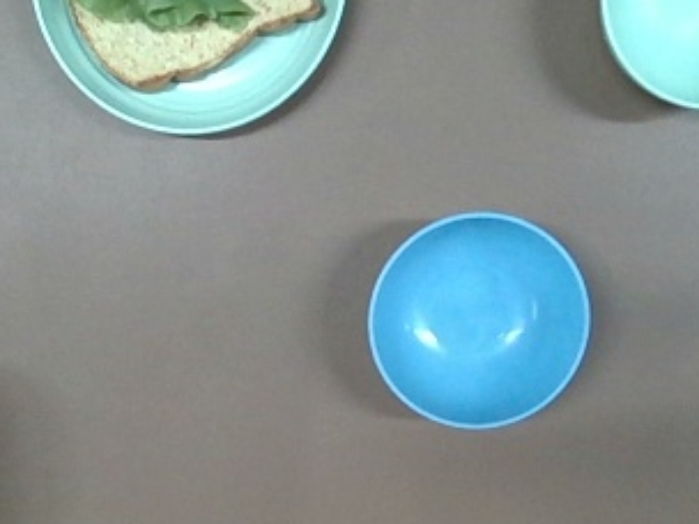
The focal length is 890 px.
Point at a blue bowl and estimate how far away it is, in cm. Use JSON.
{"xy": [481, 306], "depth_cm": 59.8}
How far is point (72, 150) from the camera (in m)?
0.597
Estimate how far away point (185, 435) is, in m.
0.628
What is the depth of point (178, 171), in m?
0.596
